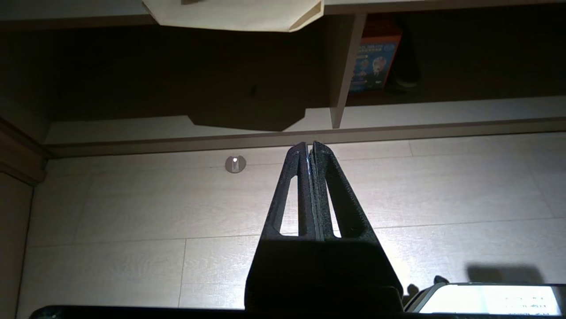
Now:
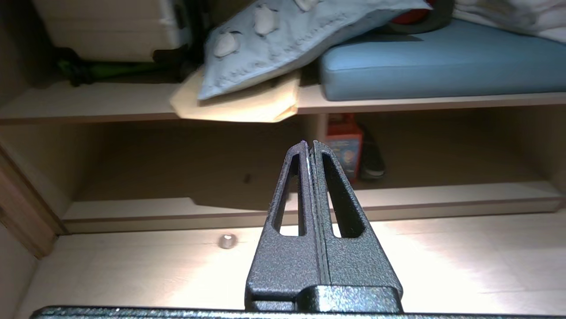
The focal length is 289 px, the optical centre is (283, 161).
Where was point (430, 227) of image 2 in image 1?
[462, 147]
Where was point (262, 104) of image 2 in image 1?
[274, 2]
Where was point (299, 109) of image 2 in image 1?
[326, 7]
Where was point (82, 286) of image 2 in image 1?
[87, 215]
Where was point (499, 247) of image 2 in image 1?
[533, 171]
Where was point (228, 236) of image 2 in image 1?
[235, 159]
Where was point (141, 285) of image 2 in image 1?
[148, 214]
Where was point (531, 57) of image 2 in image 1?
out of view
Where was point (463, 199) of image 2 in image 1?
[506, 116]
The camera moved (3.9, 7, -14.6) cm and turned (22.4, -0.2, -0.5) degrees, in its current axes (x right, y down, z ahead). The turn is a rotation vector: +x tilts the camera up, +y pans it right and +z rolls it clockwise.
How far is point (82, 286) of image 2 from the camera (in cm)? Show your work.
Same point in image 1: (87, 215)
Lens distortion: small
With the camera's turn undone = (87, 215) rotated by (-22.4, 0.2, 0.5) degrees = (54, 346)
Shift in y = 346 - 286 = 60 px
Pixels from centre = 346 - 161 = 185 px
Depth = (focal length * move down - pixels from centre * move ahead) / shift = (289 * 7 - 185 * (-14.6)) / 60 = (2023 - (-2701)) / 60 = 4724 / 60 = 78.7 cm
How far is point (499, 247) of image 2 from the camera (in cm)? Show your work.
Same point in image 1: (533, 171)
Lens distortion: small
With the camera's turn undone = (533, 171) rotated by (-22.4, 0.2, 0.5) degrees = (559, 295)
Shift in x = 559 - 499 = 60 px
Pixels from centre = 559 - 283 = 276 px
Depth = (focal length * move right - pixels from centre * move ahead) / shift = (289 * 3.9 - 276 * (-14.6)) / 60 = (1127.1 - (-4029.6)) / 60 = 5156.7 / 60 = 85.9 cm
